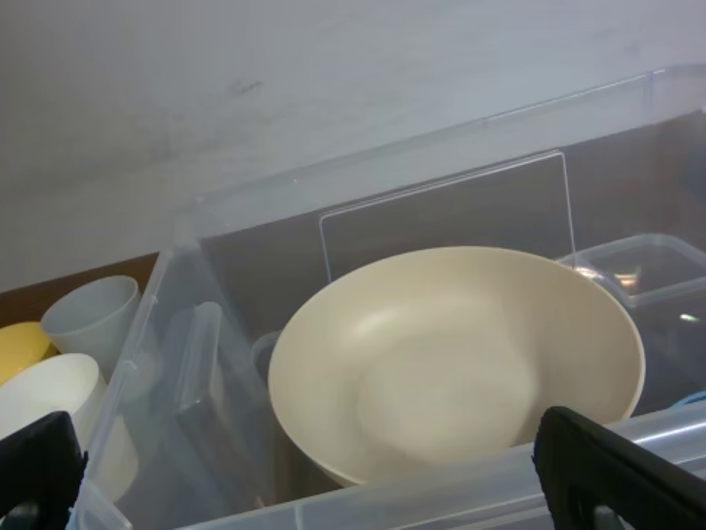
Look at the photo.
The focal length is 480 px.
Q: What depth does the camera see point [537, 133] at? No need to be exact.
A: 36 cm.
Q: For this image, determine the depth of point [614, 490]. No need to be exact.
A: Somewhere near 8 cm.
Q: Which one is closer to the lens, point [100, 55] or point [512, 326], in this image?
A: The nearer one is point [512, 326].
